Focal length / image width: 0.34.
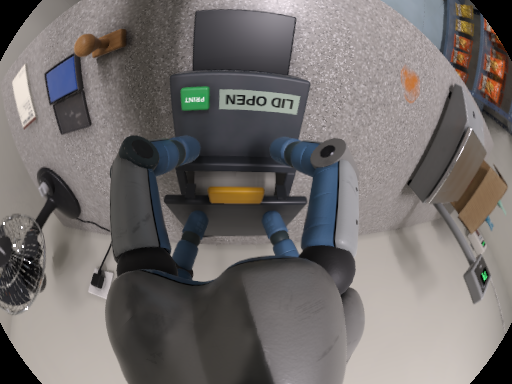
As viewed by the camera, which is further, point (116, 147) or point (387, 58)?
point (116, 147)

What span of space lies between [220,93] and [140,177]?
0.445 ft

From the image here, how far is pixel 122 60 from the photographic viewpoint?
0.481ft

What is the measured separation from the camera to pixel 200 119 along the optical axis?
0.563 ft

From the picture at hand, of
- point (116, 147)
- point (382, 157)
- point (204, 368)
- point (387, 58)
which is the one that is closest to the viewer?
point (204, 368)

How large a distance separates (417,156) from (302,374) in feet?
1.731

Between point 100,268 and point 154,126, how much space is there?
43.8 centimetres

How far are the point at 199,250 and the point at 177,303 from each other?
46.5cm

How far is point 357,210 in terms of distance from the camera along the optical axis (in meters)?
0.062

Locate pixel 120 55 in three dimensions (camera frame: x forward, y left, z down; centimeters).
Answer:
(14.0, 19.8, -20.0)

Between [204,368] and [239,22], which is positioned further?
[239,22]

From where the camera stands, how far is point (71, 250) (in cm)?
33.6

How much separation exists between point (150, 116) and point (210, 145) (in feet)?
0.429

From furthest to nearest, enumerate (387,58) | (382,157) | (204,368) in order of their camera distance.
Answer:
(382,157)
(387,58)
(204,368)

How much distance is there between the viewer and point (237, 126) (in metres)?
0.182

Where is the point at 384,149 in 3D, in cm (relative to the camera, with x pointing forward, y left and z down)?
(29.5, -27.8, -9.2)

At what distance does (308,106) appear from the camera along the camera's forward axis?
0.236m

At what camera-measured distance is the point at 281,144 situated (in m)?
0.119

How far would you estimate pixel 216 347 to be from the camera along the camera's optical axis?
0.072 feet

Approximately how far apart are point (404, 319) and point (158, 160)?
690 mm

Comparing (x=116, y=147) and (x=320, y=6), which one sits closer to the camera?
(x=320, y=6)

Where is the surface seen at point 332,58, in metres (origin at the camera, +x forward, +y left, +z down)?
(0.182, -0.111, -0.194)

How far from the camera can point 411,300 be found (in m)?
0.331
